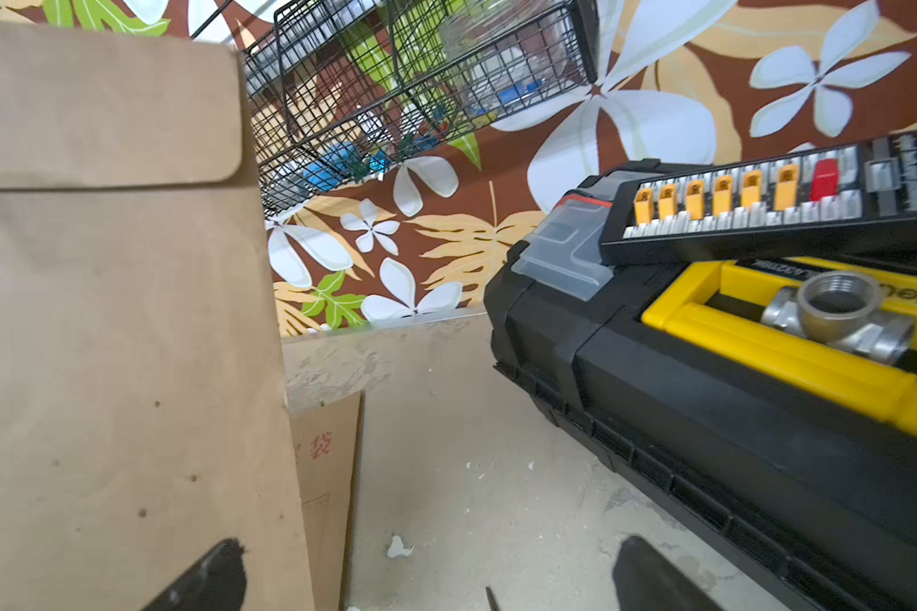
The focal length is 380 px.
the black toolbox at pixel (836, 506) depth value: 15.1 centimetres
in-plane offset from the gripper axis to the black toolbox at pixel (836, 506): right 16.1 centimetres and down 3.4 centimetres
